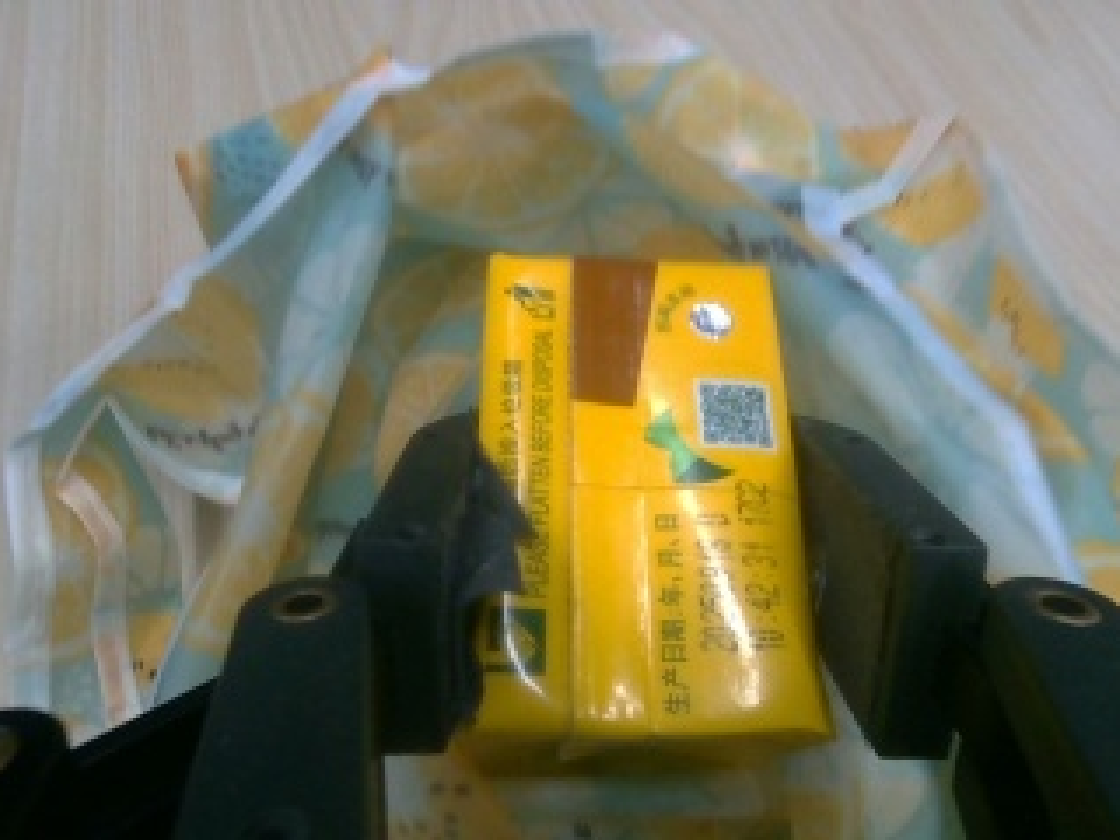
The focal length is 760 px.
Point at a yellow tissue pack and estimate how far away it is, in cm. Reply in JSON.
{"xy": [649, 645], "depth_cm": 8.3}
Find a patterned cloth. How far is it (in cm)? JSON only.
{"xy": [201, 463], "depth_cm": 19.7}
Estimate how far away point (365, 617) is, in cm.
6.6
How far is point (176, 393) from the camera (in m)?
0.192
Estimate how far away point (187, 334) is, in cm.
18.5
